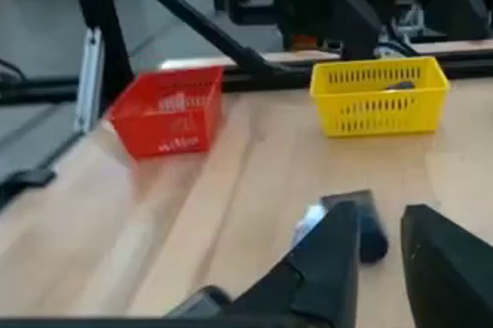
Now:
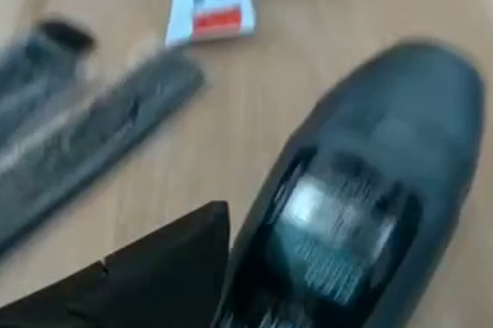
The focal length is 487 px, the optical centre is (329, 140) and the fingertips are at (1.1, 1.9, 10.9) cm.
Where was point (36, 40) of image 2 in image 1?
[203, 299]
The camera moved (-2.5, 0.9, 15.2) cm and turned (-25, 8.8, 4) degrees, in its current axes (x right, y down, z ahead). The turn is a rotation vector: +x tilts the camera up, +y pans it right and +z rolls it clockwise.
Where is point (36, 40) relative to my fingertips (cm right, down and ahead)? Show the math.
In image 1: (203, 299)
Lens distortion: small
With the camera's turn undone = (203, 299) rotated by (25, -8.8, -4) degrees = (131, 94)
Shift in x = 131 - 36 = 95 px
Pixels from centre = 131 - 329 = -198 px
Depth = (focal length · move right - pixels from centre · move ahead) / shift = (487 · (-2.5) - (-198) · 15.2) / 95 = (-1217.5 - (-3009.6)) / 95 = 1792.1 / 95 = 18.9 cm
Right of the camera = (x - centre x) · depth / focal length = (36 - 329) · 18.9 / 487 = -11.4 cm
Down from the camera = (y - centre y) · depth / focal length = (40 - 140) · 18.9 / 487 = -3.9 cm
From the fingertips = (right, down, depth) - fingertips = (-11.4, -3.9, 18.9) - (1.1, 1.9, 10.9) = (-12.5, -5.8, 8.0) cm
Between the fingers? no
